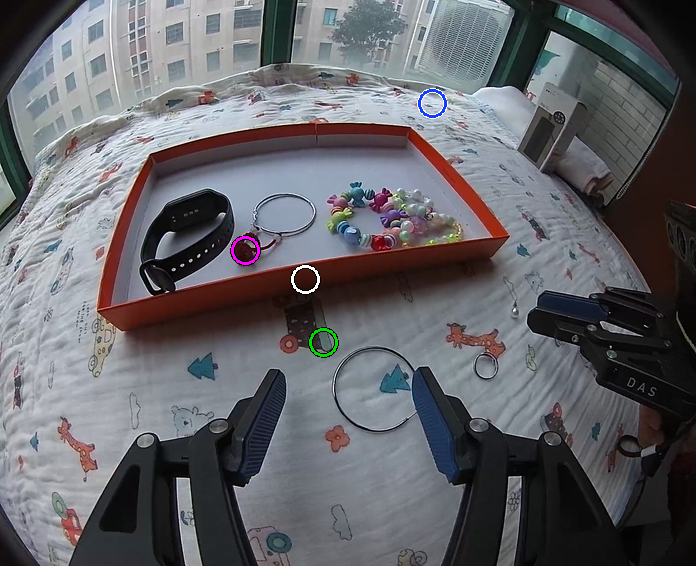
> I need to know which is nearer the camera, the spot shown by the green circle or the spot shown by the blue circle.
spot shown by the green circle
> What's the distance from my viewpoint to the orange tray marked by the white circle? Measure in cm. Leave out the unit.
15.4
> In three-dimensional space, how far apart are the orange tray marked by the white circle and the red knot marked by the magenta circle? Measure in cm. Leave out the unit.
4.8
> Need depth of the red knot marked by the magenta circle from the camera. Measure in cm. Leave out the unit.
16.4
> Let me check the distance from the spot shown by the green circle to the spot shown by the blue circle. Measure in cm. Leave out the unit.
53.8
